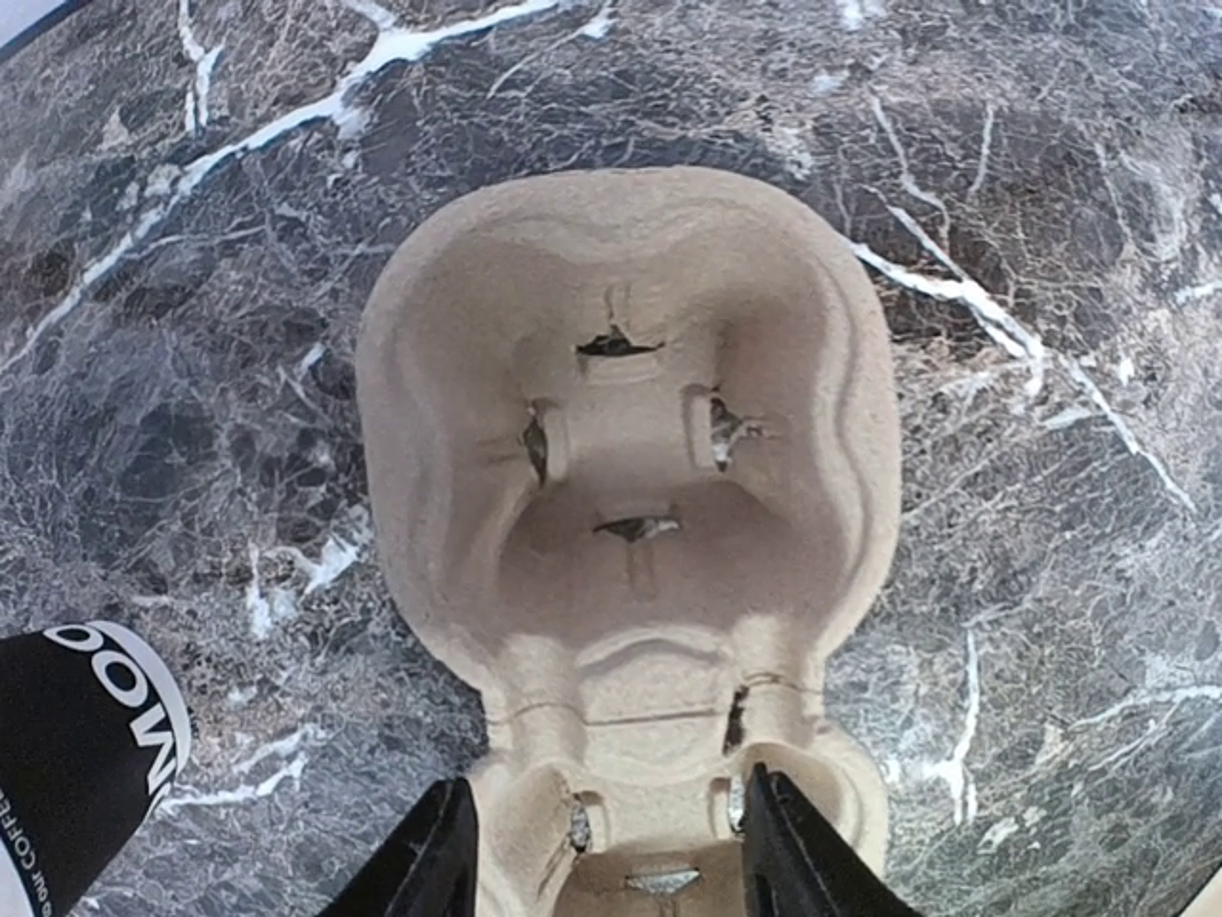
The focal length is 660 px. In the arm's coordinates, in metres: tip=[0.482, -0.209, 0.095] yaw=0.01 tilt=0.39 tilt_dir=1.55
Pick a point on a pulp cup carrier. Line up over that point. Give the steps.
Pulp cup carrier: at (632, 480)
Spot straight below the gripper: (608, 729)
Error right in the image ≈ 0.007 m
Error up in the image ≈ 0.047 m
Image right, in the arm's axes = (cos(yaw), sin(yaw)) = (cos(0.01), sin(0.01)) = (1.000, 0.010)
Image up, in the arm's axes = (-sin(yaw), cos(yaw)) = (-0.010, 1.000)
Move = error right * image right + error up * image up = 0.007 * (1.000, 0.010) + 0.047 * (-0.010, 1.000) = (0.007, 0.047) m
Target = tip + move = (0.482, -0.209) + (0.007, 0.047) = (0.489, -0.162) m
Distance to move = sqrt(0.007^2 + 0.047^2) = 0.048 m
Lined up already (within 0.02 m)? 0.048 >= 0.02, so no
